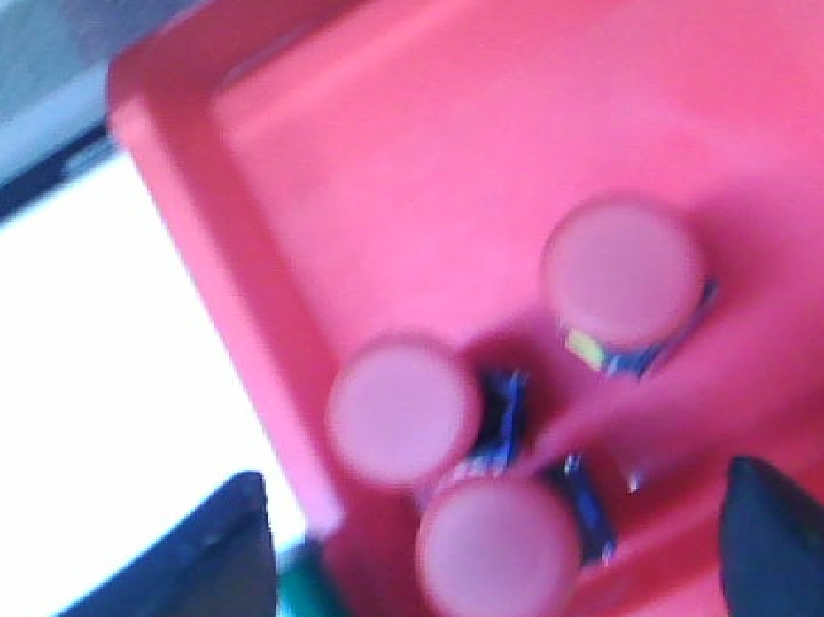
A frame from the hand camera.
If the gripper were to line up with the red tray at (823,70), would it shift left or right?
Horizontally, the red tray is offset from the gripper to the right.
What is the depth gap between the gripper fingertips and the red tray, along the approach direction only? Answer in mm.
Depth-wise, along the approach, the red tray lies in front of the fingers by 177 millimetres.
